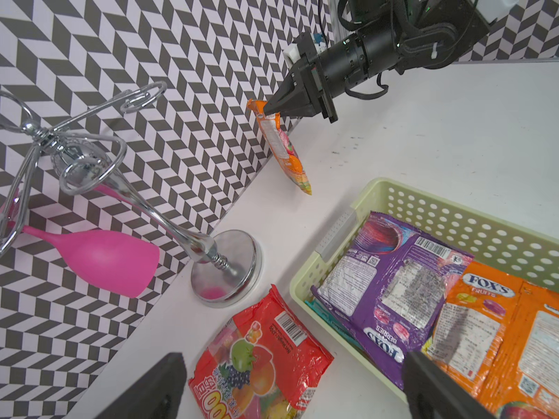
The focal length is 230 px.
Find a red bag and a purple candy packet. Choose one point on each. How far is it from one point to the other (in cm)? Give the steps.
Red bag: at (262, 364), depth ≈ 29.5 cm
Purple candy packet: at (384, 290), depth ≈ 29.0 cm
Offset across the image ≈ 17.4 cm
Depth offset = 29.5 − 29.0 = 0.5 cm
Total distance = √(offset across the image² + depth offset²) = √(17.4² + 0.5²) = 17.4 cm
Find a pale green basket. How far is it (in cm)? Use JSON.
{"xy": [556, 265], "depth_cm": 24.8}
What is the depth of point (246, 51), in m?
0.51
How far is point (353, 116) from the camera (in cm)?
56.2
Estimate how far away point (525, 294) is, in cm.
24.7
